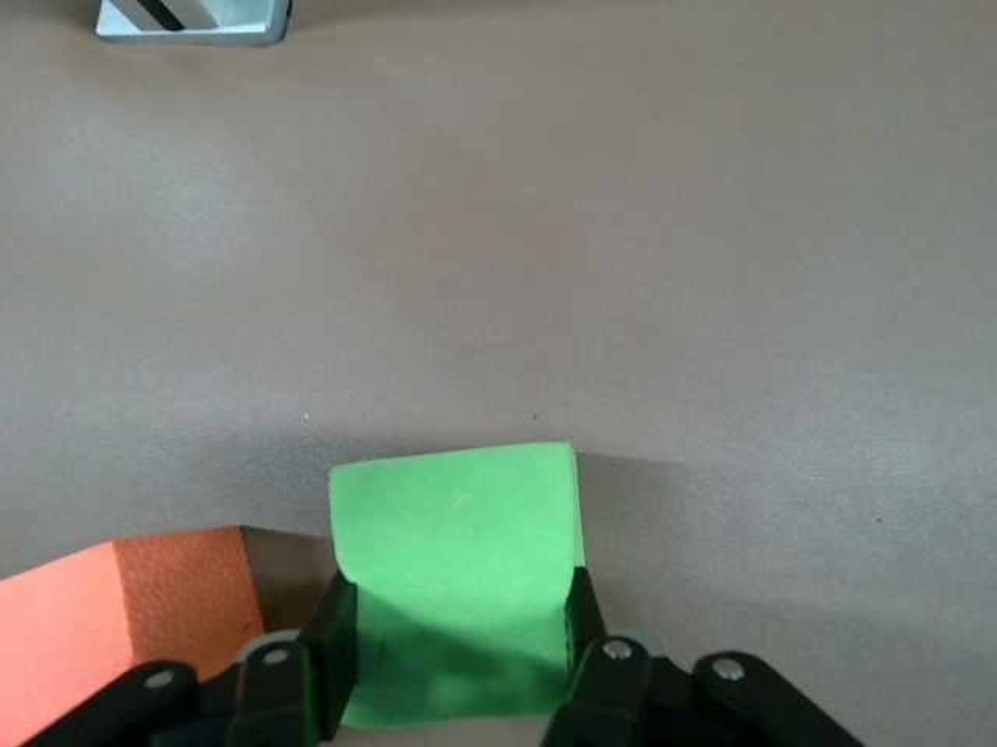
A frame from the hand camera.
Input: To place the green block at pixel (458, 543) at the orange block at pixel (119, 606), which direction across the image would it travel, left or right?
1. left
2. right
Output: 1
Input: Would the green block at pixel (458, 543) be too wide for fingers opened to 1 in?
1. No
2. Yes
Output: 2
